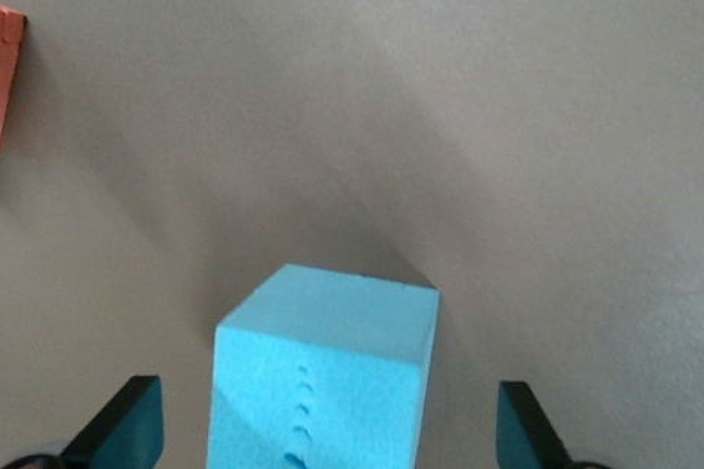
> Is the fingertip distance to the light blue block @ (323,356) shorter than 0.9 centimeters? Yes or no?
no
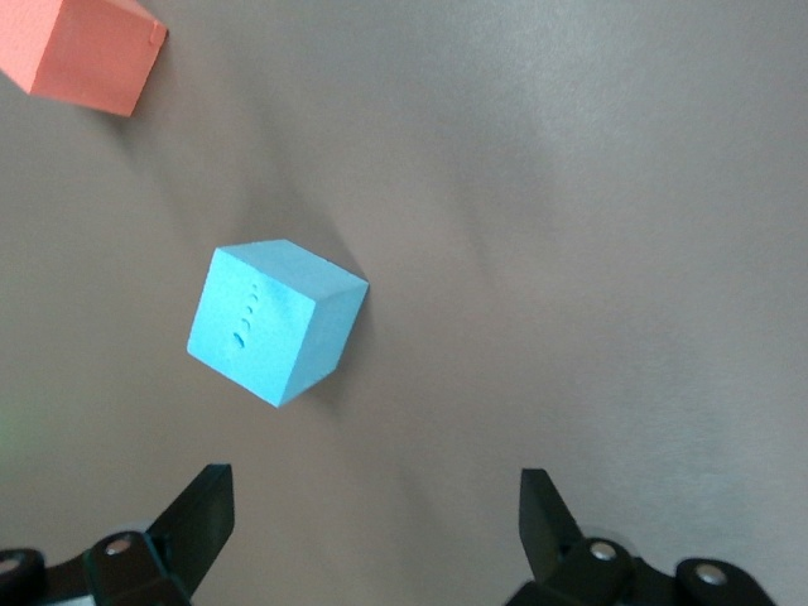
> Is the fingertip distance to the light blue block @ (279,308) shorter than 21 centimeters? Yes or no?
yes
